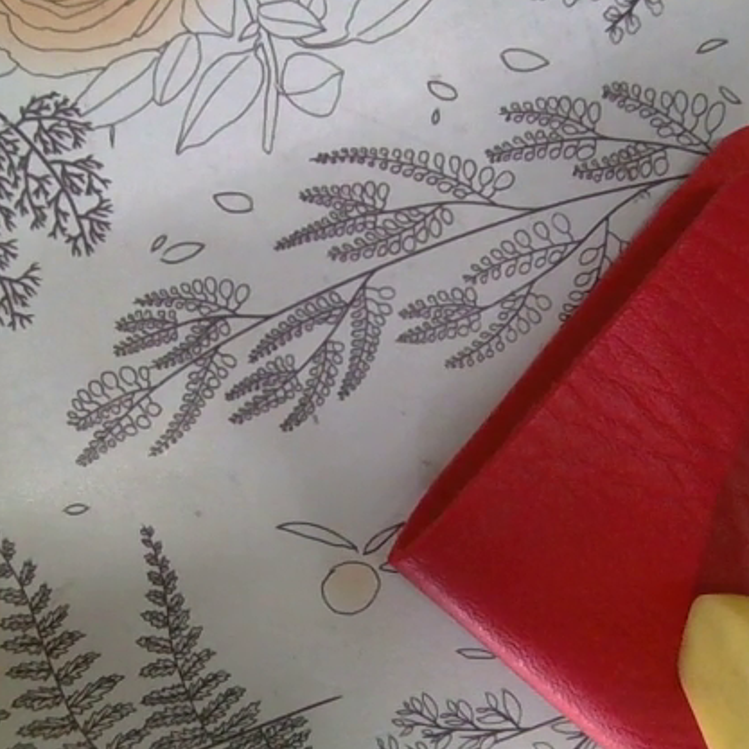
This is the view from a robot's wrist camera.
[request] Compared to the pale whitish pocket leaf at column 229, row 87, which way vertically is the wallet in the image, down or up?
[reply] down
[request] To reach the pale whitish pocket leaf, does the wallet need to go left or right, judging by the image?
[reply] left
